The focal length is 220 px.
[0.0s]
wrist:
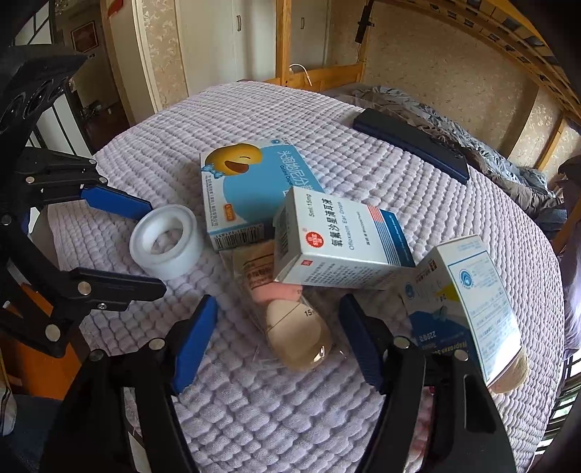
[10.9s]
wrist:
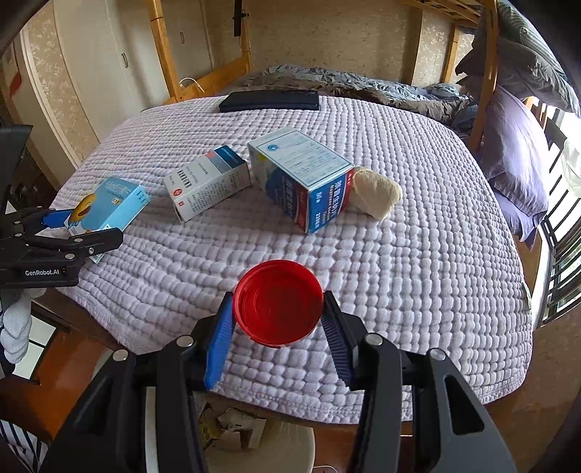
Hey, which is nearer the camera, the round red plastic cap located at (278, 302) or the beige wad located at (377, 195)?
the round red plastic cap

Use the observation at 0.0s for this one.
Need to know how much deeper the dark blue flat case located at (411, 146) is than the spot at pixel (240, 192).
7.1 cm

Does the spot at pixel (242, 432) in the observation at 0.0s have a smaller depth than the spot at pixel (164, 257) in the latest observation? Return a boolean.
true

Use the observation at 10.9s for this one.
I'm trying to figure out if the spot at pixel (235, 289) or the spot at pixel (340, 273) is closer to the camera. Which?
the spot at pixel (235, 289)

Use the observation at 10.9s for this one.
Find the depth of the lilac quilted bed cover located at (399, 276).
14.9 cm

